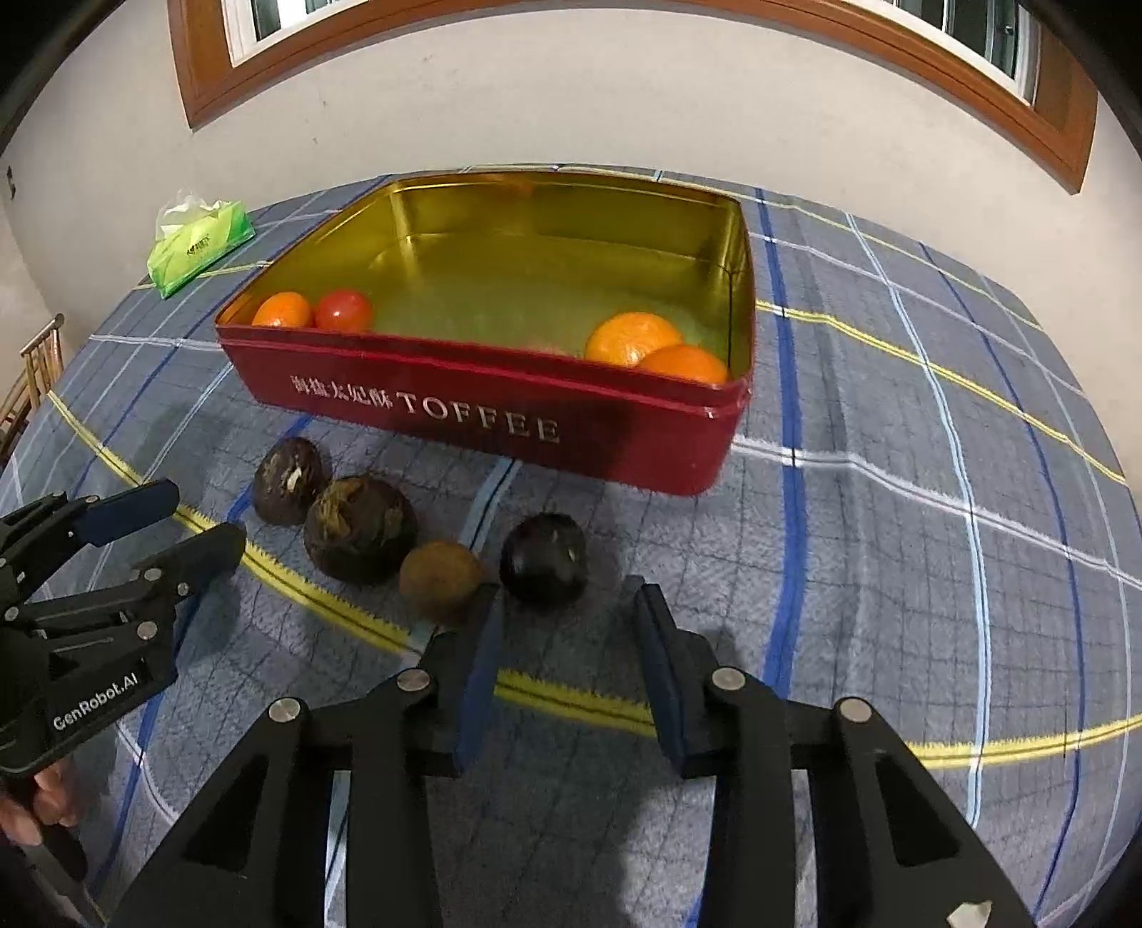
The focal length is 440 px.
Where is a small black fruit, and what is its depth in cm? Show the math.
Position in the image: (544, 559)
Edges: (540, 512), (545, 608)
Size in the image = sqrt((545 - 540)^2 + (608 - 512)^2) = 96 px
True size ≈ 2.7 cm
Distance = focal length * true size / size in the image = 440 * 2.7 / 96 = 12.4 cm
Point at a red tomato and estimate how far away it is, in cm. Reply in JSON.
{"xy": [345, 309], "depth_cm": 18.5}
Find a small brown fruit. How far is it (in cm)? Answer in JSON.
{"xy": [441, 580], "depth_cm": 11.4}
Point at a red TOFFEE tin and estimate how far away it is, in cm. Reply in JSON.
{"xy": [500, 415], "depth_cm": 14.0}
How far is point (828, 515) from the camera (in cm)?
14.0
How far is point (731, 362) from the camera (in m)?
0.182
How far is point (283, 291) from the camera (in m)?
0.189
